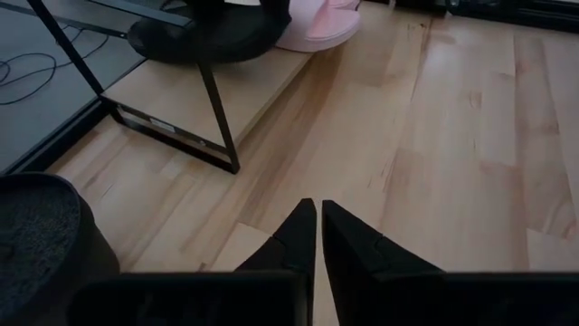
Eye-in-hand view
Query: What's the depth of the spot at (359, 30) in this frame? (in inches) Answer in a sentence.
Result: The depth of the spot at (359, 30) is 20.8in.
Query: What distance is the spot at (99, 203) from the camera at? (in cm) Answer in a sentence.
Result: The distance between the lens and the spot at (99, 203) is 31.7cm.
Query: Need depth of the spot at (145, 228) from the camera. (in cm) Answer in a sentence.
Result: The range from the camera to the spot at (145, 228) is 29.8cm.
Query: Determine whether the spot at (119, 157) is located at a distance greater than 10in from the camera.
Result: Yes
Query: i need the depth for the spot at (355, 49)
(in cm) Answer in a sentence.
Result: From the viewpoint of this photo, the spot at (355, 49) is 49.0cm away.
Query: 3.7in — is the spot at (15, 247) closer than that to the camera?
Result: No
